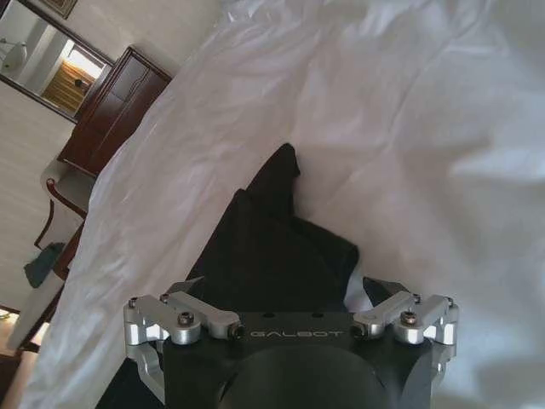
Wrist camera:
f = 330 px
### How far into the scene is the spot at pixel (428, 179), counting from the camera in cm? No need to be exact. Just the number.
21

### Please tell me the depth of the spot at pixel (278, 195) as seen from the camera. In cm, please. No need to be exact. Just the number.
31

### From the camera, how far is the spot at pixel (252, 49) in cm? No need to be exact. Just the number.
68

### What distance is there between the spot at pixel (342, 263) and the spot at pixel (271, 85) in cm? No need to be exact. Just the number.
36

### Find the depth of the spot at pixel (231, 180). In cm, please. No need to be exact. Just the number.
46

